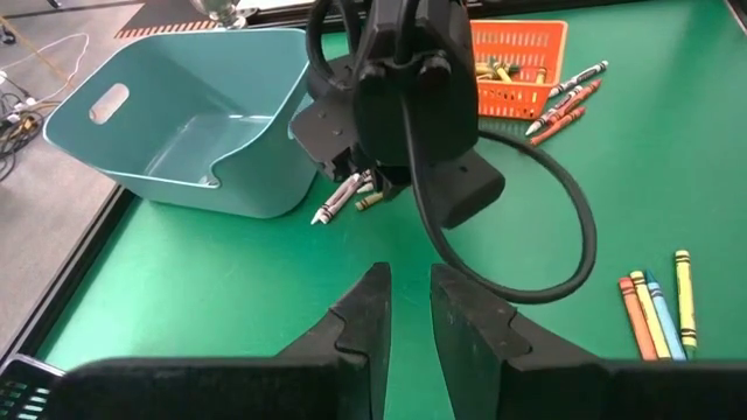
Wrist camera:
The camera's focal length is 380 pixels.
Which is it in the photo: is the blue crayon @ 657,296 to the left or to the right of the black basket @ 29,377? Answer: Right.
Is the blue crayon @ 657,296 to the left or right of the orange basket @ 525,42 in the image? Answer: Right.
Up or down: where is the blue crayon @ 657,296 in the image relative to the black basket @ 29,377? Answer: Up.
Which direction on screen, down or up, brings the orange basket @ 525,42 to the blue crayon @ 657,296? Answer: Down.
